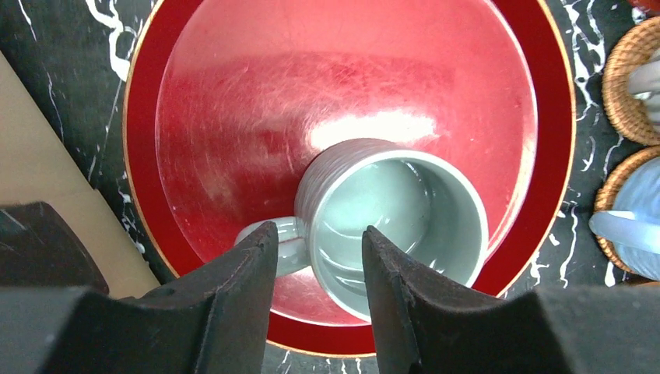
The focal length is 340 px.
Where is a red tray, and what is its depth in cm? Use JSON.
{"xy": [287, 78], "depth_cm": 23.5}
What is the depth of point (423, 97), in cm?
24.5
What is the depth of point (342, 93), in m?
0.24
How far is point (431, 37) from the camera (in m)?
0.24
